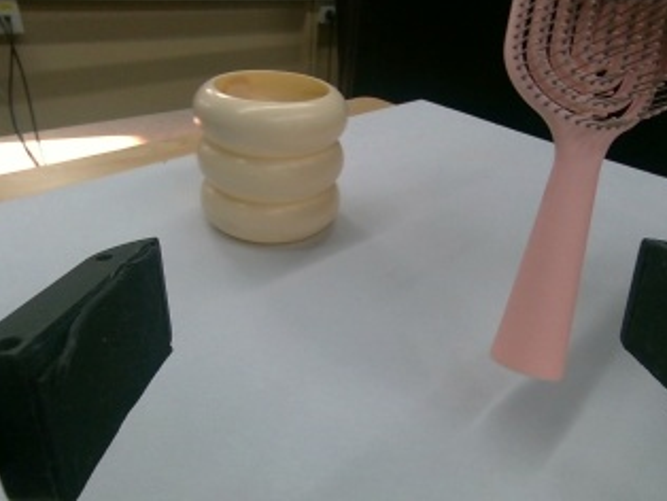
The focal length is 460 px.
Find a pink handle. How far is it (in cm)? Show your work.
Pixel: (532, 336)
Edge pixels: (525, 373), (573, 138)
Size in the image = √((573 − 525)² + (373 − 138)²) = 240 px
Actual size ≈ 10.2 cm
Depth = focal length × actual size / size in the image = 460 × 10.2 / 240 = 19.6 cm
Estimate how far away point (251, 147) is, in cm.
28.8
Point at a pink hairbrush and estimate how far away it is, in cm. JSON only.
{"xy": [597, 43], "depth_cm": 18.9}
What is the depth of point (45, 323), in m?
0.060
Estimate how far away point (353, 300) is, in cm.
29.1
